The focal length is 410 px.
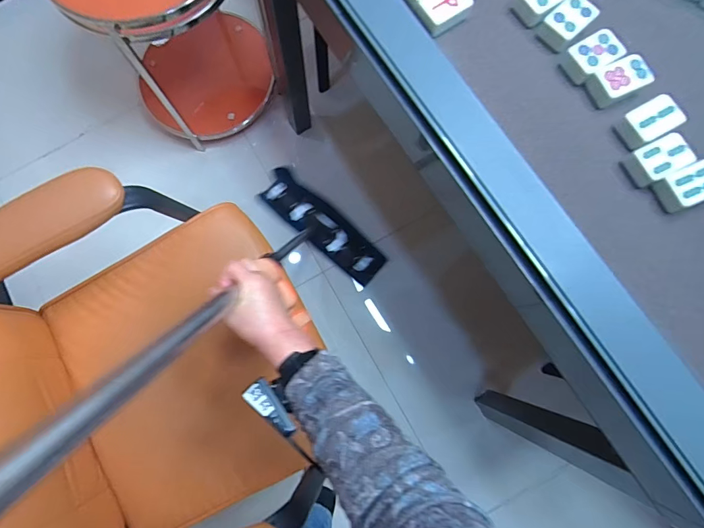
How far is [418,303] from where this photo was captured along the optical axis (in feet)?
4.369

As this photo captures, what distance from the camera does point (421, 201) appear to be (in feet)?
4.040

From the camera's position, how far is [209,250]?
0.777 meters

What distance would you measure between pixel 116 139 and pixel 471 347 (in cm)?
138.5

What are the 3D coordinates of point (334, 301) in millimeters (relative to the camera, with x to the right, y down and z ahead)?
(-59, 116, 1274)

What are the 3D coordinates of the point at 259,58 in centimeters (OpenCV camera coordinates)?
(-33.8, -74.9, 145.3)

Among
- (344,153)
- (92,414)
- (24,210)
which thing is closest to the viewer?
(92,414)

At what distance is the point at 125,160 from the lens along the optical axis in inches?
53.53

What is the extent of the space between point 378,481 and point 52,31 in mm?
1752

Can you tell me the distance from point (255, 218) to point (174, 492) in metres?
0.809

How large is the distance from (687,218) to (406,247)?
2.727ft

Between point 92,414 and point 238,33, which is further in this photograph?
point 238,33

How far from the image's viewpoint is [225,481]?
722mm

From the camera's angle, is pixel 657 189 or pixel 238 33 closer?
pixel 657 189

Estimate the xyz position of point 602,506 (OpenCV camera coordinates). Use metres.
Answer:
(0.661, 0.643, 1.132)

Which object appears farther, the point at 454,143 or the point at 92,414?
the point at 454,143

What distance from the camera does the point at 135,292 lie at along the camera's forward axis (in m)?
0.757

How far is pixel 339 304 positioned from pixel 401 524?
957 mm

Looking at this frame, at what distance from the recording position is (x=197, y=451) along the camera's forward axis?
0.742 m

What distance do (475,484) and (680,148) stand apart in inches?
48.64

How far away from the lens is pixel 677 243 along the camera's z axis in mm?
493

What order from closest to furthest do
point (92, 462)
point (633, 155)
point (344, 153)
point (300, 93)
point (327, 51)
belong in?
point (633, 155) → point (92, 462) → point (300, 93) → point (327, 51) → point (344, 153)

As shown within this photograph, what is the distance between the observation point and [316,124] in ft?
4.513
